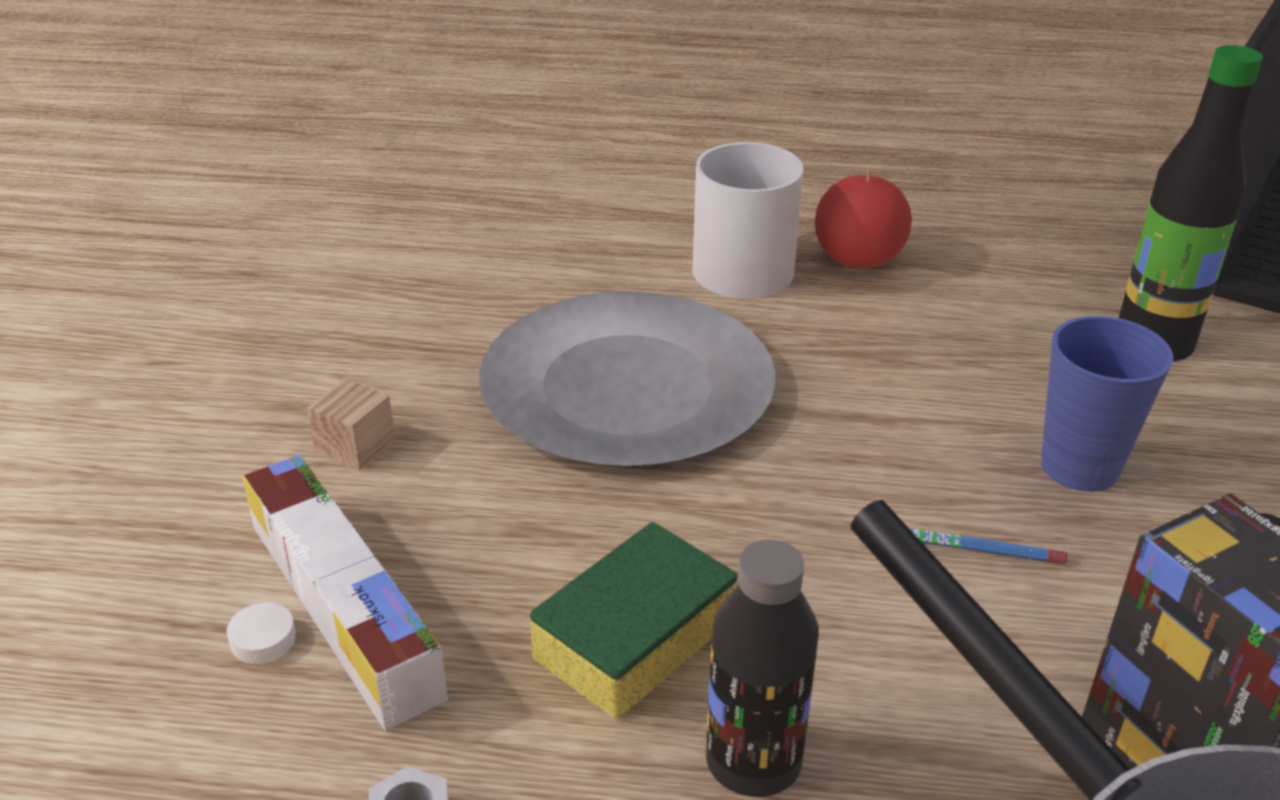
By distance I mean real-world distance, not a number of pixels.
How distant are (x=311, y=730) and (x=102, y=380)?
38.6 centimetres

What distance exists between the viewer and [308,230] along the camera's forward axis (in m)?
1.139

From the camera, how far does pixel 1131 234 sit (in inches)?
44.96

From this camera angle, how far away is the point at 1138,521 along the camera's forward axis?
844 millimetres

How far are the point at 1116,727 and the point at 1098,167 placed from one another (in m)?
0.718

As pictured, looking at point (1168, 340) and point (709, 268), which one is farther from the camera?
point (709, 268)

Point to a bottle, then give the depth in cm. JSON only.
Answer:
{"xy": [1194, 209], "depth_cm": 91.2}

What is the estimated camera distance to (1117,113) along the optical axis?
1.341 m

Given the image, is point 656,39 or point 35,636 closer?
point 35,636

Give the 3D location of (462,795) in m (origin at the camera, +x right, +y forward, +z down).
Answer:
(-0.092, 0.673, 0.204)

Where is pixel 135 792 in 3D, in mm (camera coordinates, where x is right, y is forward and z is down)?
(-260, 674, 202)

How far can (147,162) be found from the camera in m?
1.240

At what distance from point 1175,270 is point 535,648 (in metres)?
0.543

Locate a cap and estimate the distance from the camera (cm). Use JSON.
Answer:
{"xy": [261, 633], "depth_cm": 74.6}

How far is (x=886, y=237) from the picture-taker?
1.050 m

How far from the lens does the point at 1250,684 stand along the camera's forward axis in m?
0.583

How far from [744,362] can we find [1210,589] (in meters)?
0.431

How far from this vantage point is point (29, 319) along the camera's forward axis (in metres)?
1.024

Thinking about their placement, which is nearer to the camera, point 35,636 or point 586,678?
point 586,678
